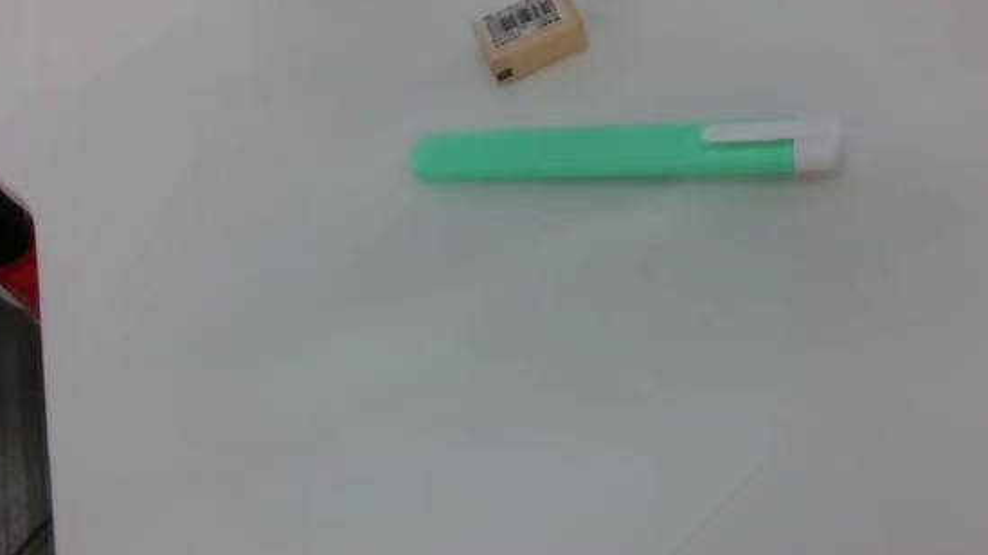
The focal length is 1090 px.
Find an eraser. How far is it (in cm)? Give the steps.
Position in the image: (537, 31)
Edges: (485, 55), (579, 13)
Apparent size = sqrt((579 - 485)^2 + (55 - 13)^2) = 103 px
True size: about 3.2 cm
Distance = focal length * true size / apparent size = 1090 * 3.2 / 103 = 33.9 cm
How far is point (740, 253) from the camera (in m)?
0.290
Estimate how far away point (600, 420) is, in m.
0.272
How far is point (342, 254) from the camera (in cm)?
32.4
